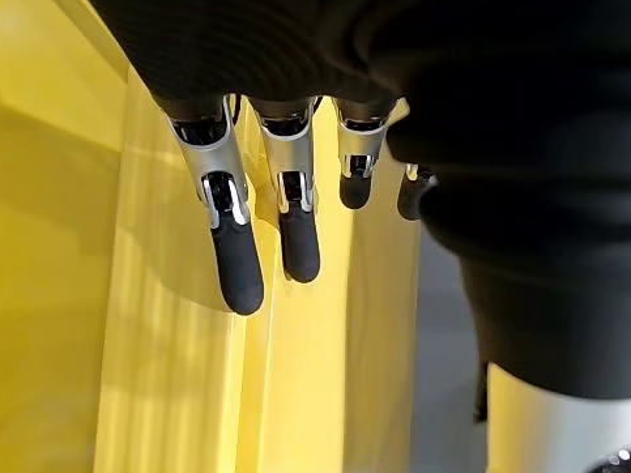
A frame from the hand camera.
Distance, pixel 126,320 to pixel 291,88? In centimetres, please. Leave out the unit.
=> 11.0
What is the Euclidean distance between pixel 67,461 and pixel 622,273? In centimetres, please. Leave out the unit.
=> 25.2
the depth at pixel 126,320? In centimetres, please. Leave out the unit.
=> 15.0
Which is nearer to the camera, would you say: pixel 622,273 or pixel 361,178?
=> pixel 622,273
Which of pixel 291,88 and pixel 67,461 is at the greater distance from the camera?
=> pixel 67,461
Is the camera more than 40cm away from pixel 140,222? Reply YES or NO.
=> NO
How far is pixel 303,211 from pixel 140,222? In centimetres, please. Leave out the unit.
=> 6.1
